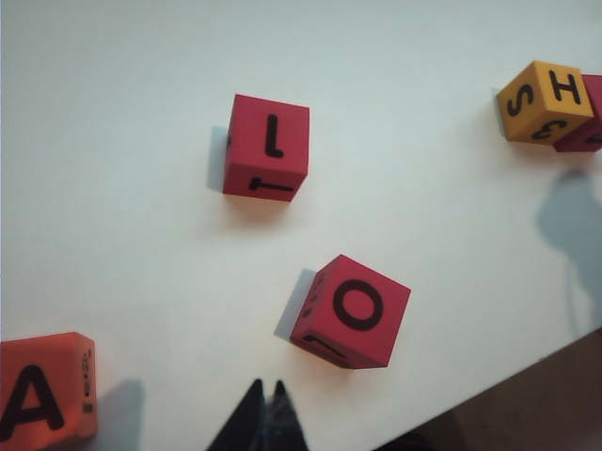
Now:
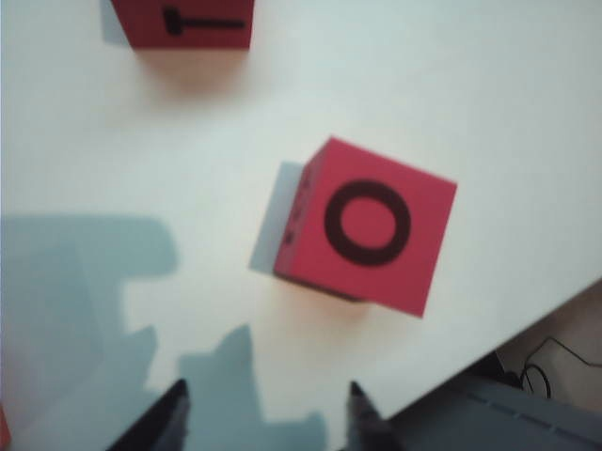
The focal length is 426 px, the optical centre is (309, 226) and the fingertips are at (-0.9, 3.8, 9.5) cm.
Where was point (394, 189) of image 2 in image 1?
[374, 287]
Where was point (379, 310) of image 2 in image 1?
[359, 373]
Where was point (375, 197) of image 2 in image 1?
[363, 291]
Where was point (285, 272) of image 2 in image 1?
[302, 333]
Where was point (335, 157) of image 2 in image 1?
[341, 265]
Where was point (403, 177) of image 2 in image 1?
[380, 281]
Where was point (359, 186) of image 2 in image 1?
[354, 283]
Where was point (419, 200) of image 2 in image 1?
[388, 296]
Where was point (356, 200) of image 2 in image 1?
[352, 291]
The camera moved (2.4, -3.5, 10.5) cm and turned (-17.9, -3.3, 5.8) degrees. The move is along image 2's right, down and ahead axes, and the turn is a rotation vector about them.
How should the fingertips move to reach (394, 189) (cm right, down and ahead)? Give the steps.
Match in image 1: (374, 287)
Lens distortion: small
With the camera's turn undone = (374, 287) rotated by (17.9, 3.3, -5.8) degrees = (399, 145)
Parallax in y = 145 − 189 = -44 px
Pixels from centre = 145 − 226 = -81 px
Depth = (focal length × move down − pixels from centre × move ahead) / parallax = (426 × (-3.5) − (-81) × 10.5) / (-44) = (-1491 − (-850.5)) / (-44) = -640.5 / (-44) = 14.6 cm
Right of the camera = (x − centre x) × depth / focal length = (394 − 309) × 14.6 / 426 = 2.9 cm
Down from the camera = (y − centre y) × depth / focal length = (189 − 226) × 14.6 / 426 = -1.3 cm
From the fingertips = (right, down, depth) − fingertips = (2.9, -1.3, 14.6) − (-0.9, 3.8, 9.5) = (3.8, -5.1, 5.1) cm
Is that point where the fingertips would close? no
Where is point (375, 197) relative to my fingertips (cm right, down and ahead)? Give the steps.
Match in image 1: (363, 291)
Lens distortion: small
With the camera's turn undone = (363, 291) rotated by (17.9, 3.3, -5.8) degrees = (388, 150)
Parallax in y = 150 − 197 = -47 px
Pixels from centre = 150 − 226 = -76 px
Depth = (focal length × move down − pixels from centre × move ahead) / parallax = (426 × (-3.5) − (-76) × 10.5) / (-47) = (-1491 − (-798)) / (-47) = -693 / (-47) = 14.7 cm
Right of the camera = (x − centre x) × depth / focal length = (375 − 309) × 14.7 / 426 = 2.3 cm
Down from the camera = (y − centre y) × depth / focal length = (197 − 226) × 14.7 / 426 = -1.0 cm
From the fingertips = (right, down, depth) − fingertips = (2.3, -1.0, 14.7) − (-0.9, 3.8, 9.5) = (3.2, -4.8, 5.2) cm
Is that point where the fingertips would close? no
